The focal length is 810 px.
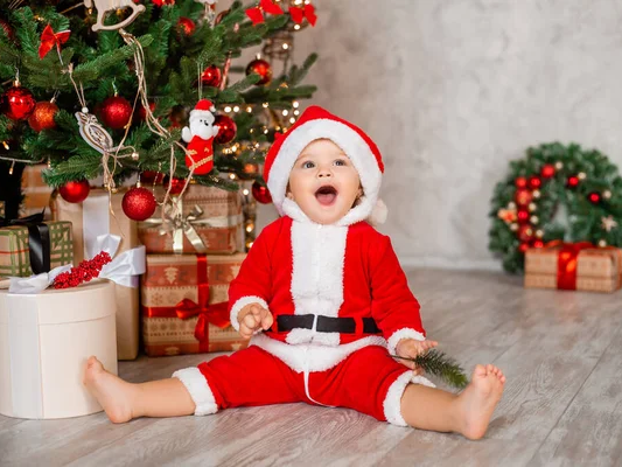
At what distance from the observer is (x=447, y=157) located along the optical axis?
12.1 ft

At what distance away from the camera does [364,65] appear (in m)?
3.80

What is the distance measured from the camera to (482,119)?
3.61m

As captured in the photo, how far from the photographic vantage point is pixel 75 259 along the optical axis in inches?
79.2

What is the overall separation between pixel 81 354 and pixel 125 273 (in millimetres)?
359

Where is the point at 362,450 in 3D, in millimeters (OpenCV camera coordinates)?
(89, 375, 1403)

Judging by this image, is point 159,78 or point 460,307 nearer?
point 159,78

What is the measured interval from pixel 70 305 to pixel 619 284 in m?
2.30

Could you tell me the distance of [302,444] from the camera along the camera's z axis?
4.71 ft

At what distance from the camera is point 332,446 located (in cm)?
142

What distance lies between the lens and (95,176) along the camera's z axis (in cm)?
177

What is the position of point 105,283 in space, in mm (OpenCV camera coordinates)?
(-420, 102, 1668)

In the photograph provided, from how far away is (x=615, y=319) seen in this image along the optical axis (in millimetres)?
2534

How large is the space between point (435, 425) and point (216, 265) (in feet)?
2.71

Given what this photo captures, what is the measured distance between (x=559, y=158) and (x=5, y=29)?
2.33 metres

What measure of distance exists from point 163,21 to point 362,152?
563mm

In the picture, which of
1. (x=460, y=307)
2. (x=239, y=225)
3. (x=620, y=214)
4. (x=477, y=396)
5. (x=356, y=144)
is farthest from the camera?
(x=620, y=214)

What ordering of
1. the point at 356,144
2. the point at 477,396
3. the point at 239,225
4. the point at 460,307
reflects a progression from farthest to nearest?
1. the point at 460,307
2. the point at 239,225
3. the point at 356,144
4. the point at 477,396

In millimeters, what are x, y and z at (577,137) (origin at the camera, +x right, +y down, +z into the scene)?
(1141, -413, 3459)

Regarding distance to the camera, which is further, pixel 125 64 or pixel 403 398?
pixel 125 64

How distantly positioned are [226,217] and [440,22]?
1934 millimetres

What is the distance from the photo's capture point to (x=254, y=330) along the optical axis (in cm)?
165

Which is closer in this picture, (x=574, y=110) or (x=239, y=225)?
(x=239, y=225)
